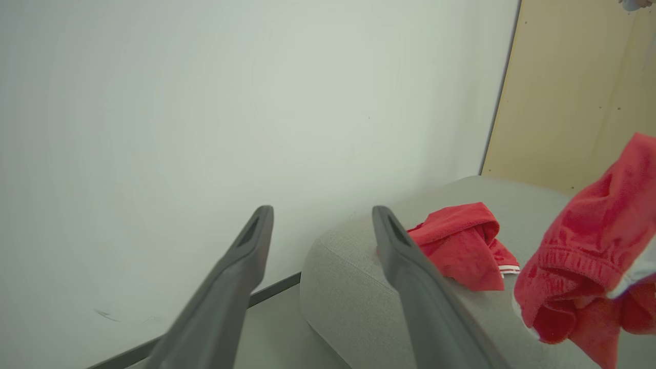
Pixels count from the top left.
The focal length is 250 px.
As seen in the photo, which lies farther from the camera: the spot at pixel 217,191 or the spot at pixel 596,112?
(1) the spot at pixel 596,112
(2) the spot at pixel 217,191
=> 1
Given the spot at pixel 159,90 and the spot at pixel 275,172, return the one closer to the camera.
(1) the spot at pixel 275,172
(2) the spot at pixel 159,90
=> 2
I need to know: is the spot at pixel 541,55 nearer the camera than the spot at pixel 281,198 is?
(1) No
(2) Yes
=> 1
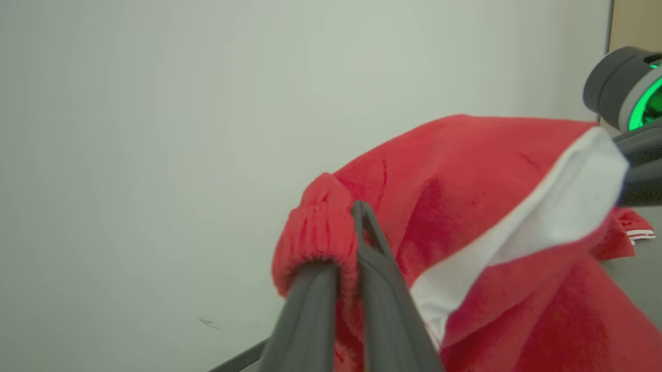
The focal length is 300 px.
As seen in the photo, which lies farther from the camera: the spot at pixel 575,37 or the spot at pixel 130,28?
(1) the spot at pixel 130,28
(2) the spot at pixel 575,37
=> 2
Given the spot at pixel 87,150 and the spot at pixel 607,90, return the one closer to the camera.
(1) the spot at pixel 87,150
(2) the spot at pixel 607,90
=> 2
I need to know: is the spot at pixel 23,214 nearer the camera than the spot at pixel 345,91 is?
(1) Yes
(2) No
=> 1
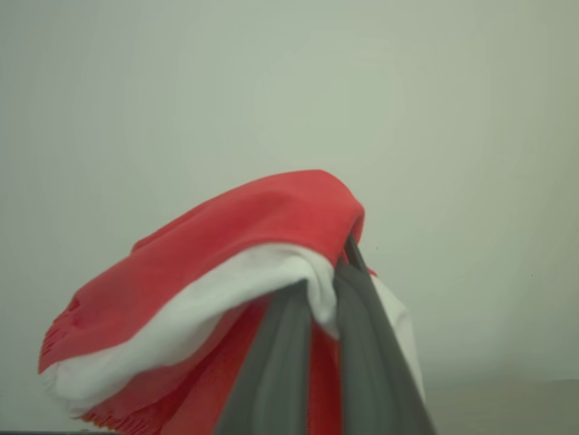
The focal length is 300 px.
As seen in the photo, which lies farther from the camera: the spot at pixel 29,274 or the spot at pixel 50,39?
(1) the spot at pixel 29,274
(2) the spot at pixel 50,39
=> 1
